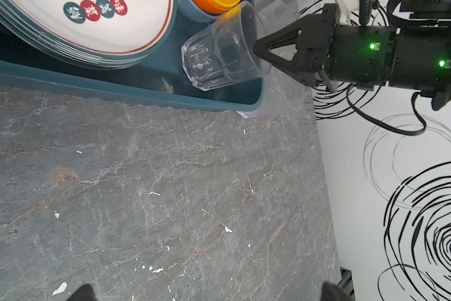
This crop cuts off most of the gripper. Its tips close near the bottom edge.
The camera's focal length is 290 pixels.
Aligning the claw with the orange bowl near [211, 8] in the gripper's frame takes 6 millimetres to the right and 57 millimetres up.
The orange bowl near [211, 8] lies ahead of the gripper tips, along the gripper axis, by 321 millimetres.
